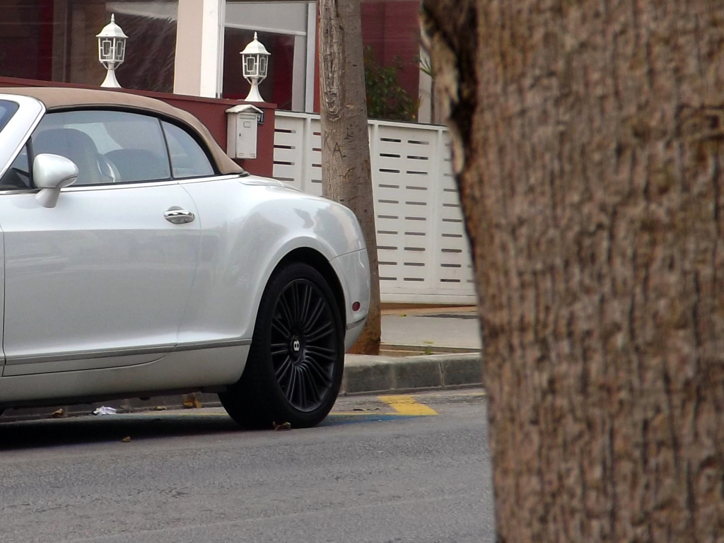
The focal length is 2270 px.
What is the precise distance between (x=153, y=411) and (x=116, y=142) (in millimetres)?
2541

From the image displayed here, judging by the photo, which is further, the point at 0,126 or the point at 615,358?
the point at 0,126

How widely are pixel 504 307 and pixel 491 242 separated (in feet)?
0.18

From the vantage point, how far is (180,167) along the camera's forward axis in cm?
1085

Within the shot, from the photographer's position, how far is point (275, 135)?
66.2 ft

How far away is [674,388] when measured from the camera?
168cm

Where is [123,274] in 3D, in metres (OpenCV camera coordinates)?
(-1.07, 0.02, 10.17)

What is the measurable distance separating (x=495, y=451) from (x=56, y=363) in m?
8.19

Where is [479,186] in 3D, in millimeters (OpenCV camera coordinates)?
(93, -68, 1810)

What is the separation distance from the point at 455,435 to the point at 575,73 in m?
9.65

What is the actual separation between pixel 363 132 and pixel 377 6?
1316 cm

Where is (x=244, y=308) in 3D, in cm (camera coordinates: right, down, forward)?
(-56, 18, 1087)

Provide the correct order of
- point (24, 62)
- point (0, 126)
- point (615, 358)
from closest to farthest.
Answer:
1. point (615, 358)
2. point (0, 126)
3. point (24, 62)

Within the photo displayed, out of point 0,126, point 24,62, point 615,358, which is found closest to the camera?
point 615,358

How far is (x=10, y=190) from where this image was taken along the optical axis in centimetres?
979

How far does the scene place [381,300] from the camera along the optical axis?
21.2 metres

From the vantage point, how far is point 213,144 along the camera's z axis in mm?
11258

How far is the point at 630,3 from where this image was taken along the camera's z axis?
168 centimetres

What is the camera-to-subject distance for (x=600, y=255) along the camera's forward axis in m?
1.71

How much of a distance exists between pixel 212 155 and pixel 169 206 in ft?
2.25

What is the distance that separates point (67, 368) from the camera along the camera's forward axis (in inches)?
392

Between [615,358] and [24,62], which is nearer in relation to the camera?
[615,358]
